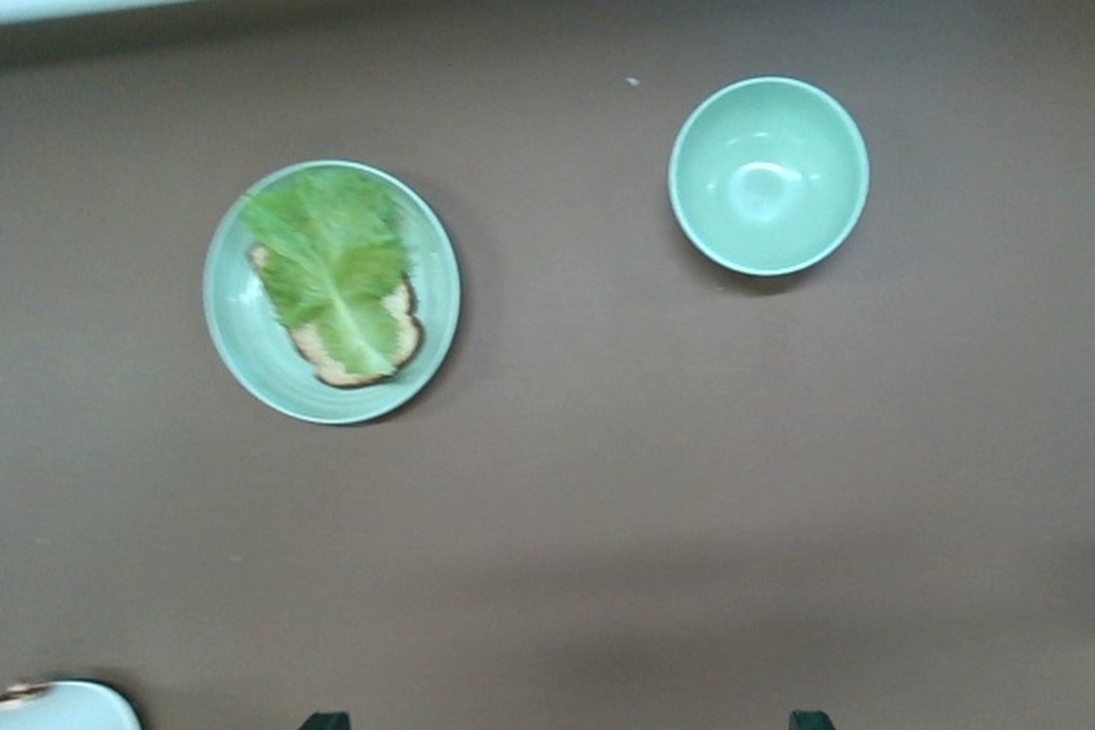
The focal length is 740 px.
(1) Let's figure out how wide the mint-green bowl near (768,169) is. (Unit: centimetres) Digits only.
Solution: 13.7
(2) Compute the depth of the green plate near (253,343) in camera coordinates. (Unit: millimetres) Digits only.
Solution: 584
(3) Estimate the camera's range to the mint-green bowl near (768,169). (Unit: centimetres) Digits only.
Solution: 54.3
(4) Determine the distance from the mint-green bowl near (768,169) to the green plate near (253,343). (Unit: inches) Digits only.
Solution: 16.5
